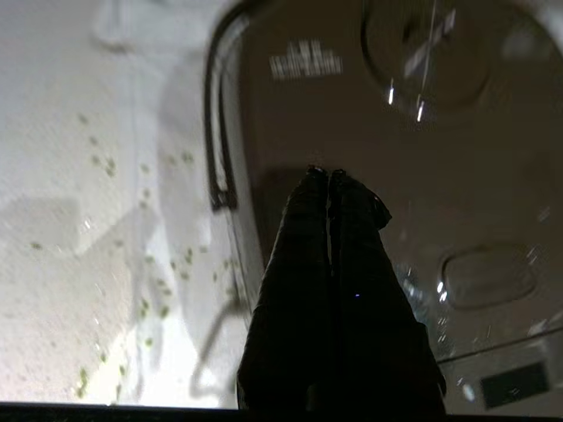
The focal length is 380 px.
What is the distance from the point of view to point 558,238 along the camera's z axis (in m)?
0.24

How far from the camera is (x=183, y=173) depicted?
1.404ft

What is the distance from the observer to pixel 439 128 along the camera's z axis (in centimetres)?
24.7

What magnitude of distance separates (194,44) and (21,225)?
27.5 cm

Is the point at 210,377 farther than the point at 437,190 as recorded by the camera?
Yes

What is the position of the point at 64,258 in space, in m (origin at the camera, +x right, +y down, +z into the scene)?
(-0.215, 0.047, 0.382)

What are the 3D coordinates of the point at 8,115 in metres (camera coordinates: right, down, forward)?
(-0.295, -0.103, 0.417)

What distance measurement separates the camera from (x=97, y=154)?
42.2 cm

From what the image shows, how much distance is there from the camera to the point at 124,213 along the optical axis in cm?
40.7

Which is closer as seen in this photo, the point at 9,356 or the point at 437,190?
the point at 437,190

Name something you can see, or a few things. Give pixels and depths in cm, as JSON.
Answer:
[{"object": "lid", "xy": [438, 175], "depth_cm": 23.9}]

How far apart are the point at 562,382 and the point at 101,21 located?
55.1 cm

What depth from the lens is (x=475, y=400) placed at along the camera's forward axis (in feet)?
0.69

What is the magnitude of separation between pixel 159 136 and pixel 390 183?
29.6cm

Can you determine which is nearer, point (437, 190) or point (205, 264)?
point (437, 190)

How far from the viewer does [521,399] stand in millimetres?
215

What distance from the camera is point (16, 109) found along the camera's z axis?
421 mm

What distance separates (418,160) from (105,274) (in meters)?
0.31
